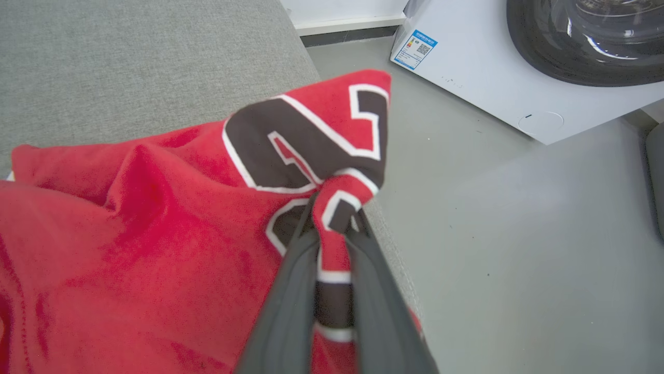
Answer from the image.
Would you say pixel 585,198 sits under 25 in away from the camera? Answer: No
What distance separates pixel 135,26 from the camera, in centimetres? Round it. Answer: Looks like 18 cm.
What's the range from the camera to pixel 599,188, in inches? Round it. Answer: Somewhere near 36 in.
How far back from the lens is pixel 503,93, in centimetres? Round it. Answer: It's 76 cm away.
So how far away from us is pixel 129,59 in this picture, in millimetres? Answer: Its depth is about 173 mm.
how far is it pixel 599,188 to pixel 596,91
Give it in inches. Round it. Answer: It comes to 19 in.
